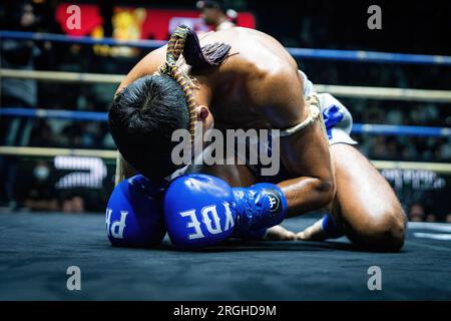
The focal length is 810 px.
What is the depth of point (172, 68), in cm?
184.3
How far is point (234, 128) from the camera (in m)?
2.12
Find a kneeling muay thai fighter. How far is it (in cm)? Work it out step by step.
Location: (239, 189)
Endpoints: (112, 108), (399, 203)
Apparent size = √((399 − 112)² + (203 − 108)²) = 302 px
True size ≈ 71.7 cm
Distance = focal length × true size ÷ apparent size = 810 × 71.7 ÷ 302 = 192.3 cm
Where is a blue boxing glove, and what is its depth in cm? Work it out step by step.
Location: (218, 210)
Endpoints: (164, 214), (286, 205)
Apparent size = √((286 − 164)² + (214 − 205)²) = 122 px
True size ≈ 27.1 cm
Distance = focal length × true size ÷ apparent size = 810 × 27.1 ÷ 122 = 179.9 cm
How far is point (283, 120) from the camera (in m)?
1.96
